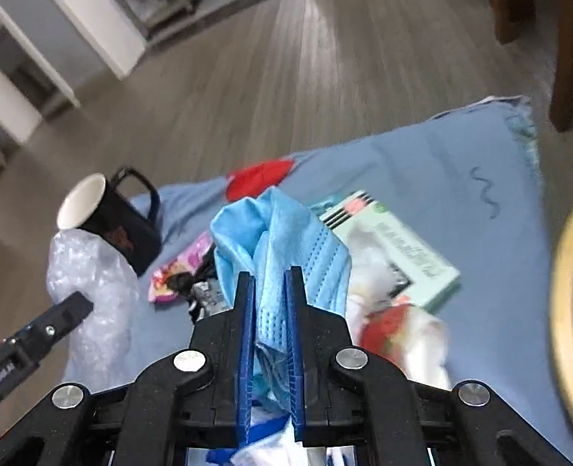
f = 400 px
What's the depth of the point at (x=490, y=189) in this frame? 30.1 centimetres
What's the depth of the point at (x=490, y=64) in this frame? 70.8 centimetres
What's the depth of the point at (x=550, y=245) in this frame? 26.2 centimetres
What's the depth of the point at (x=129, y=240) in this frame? 43.3 centimetres
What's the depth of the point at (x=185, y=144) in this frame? 111.1 centimetres
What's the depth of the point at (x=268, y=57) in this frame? 118.7 centimetres
